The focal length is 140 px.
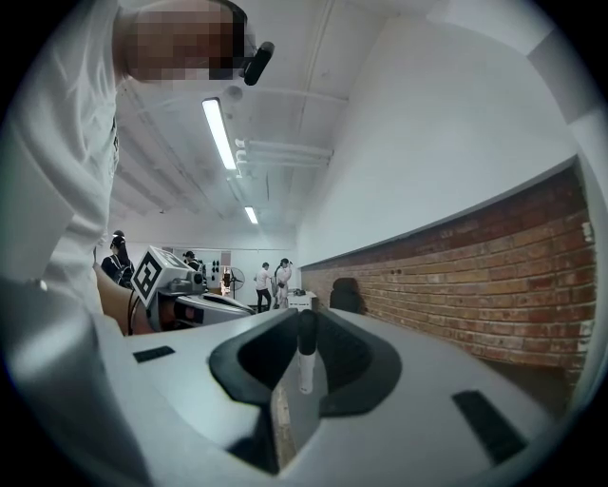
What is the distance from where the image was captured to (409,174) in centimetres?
66.0

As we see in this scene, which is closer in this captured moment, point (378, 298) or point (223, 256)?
point (378, 298)

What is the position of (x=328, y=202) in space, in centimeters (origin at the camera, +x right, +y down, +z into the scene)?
(32.1, -54.6, 203.0)

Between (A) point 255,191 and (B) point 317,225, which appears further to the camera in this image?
(A) point 255,191

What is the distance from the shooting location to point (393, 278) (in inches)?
37.75

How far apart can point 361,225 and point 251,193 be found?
8.253ft

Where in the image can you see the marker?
(305, 363)

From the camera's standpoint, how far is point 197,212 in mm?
5176

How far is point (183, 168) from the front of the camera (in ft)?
8.376

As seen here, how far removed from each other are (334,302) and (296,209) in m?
3.337

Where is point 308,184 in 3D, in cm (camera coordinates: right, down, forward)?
(5.0, -127.4, 315.6)

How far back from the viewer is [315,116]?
5.184 ft

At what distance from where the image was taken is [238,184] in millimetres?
2486

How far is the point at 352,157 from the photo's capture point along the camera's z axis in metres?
1.289

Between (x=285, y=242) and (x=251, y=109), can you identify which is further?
(x=285, y=242)

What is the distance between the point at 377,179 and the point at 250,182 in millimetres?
2263

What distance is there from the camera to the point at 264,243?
538.4 centimetres

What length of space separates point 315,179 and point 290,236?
3.105 metres
